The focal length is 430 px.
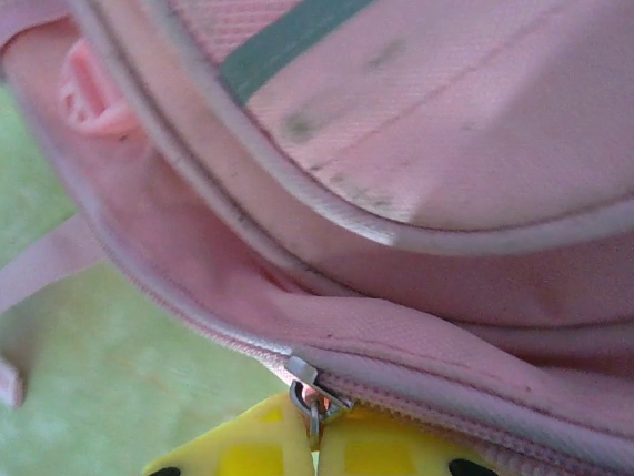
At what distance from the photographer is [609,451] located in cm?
6.9

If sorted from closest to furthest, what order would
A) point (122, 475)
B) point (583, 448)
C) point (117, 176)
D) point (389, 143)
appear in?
point (583, 448)
point (389, 143)
point (117, 176)
point (122, 475)

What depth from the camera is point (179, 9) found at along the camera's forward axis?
0.099 metres

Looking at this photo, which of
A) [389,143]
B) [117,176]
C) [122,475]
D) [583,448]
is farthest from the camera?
[122,475]

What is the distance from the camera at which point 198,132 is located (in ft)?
0.347

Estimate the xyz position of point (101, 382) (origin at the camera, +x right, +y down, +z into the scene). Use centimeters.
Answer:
(-8.2, 5.5, 15.9)

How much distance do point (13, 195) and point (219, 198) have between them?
129mm

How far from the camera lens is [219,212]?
0.353 ft

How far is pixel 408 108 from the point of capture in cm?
8.9

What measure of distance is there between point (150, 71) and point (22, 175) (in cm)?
11.3

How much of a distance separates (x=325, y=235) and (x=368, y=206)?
0.013 m

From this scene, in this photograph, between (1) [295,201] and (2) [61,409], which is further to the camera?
(2) [61,409]

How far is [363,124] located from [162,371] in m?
0.114

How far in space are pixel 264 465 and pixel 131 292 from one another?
11.4cm

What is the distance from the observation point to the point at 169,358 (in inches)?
6.00

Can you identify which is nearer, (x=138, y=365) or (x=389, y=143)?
(x=389, y=143)

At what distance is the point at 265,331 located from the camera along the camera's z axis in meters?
0.090

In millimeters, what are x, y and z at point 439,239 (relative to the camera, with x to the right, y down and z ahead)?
(26, 0, 92)

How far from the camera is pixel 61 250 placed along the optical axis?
0.169 meters

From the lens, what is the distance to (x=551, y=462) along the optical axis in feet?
0.237

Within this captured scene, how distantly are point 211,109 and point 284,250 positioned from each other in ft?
0.124

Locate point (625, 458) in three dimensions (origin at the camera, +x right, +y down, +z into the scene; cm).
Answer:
(4.8, 3.5, 6.8)

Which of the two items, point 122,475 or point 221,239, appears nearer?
point 221,239
